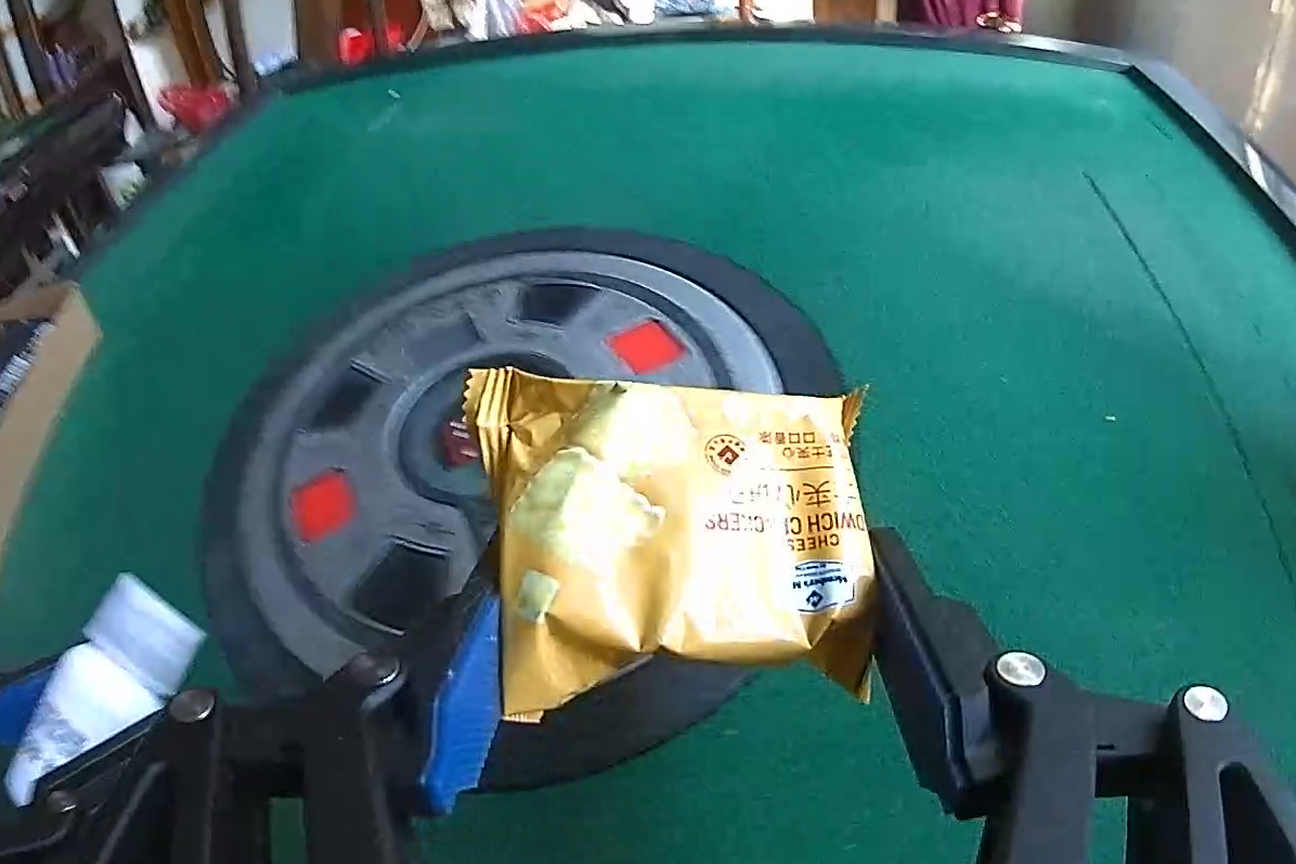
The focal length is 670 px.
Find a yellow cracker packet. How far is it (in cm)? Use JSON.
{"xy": [695, 530], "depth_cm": 10.1}
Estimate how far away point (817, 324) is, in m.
0.240
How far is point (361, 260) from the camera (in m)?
0.297
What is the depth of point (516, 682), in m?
0.091
